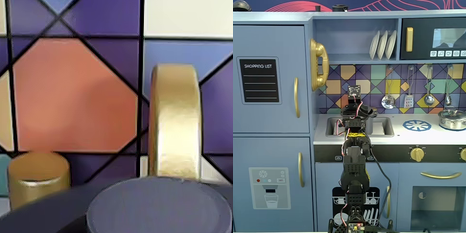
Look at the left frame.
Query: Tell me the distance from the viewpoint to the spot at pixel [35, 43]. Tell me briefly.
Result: It's roughly 28.0 cm from the lens.
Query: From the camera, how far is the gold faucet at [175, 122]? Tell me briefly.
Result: About 21.8 cm from the camera.
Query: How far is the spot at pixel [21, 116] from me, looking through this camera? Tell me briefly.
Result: I'd say 29.6 cm.
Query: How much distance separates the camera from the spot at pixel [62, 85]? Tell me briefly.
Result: I'd estimate 28.7 cm.
